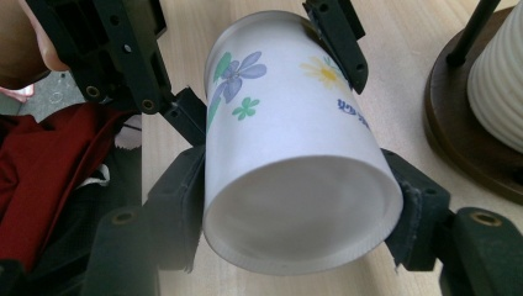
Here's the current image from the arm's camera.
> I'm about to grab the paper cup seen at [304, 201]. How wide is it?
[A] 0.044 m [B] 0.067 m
[A] 0.044 m
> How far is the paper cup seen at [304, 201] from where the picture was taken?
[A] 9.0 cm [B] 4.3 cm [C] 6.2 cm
[C] 6.2 cm
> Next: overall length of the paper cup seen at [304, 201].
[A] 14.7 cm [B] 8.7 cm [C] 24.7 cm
[B] 8.7 cm
